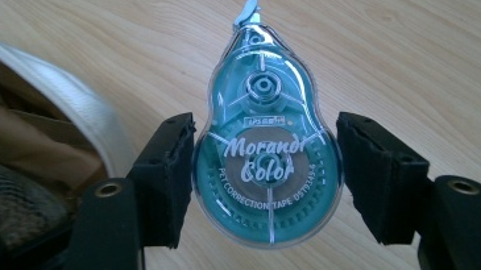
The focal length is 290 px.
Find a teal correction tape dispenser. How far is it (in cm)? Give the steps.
Pixel: (266, 173)
Edges: (195, 150), (316, 105)
Size in the image = √((316 - 195)² + (150 - 105)²) = 129 px
True size ≈ 4.0 cm
Distance from the camera = focal length · true size / size in the image = 290 · 4.0 / 129 = 9.0 cm
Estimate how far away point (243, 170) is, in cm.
8.4
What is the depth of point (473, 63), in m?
0.27
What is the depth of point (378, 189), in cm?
7.3
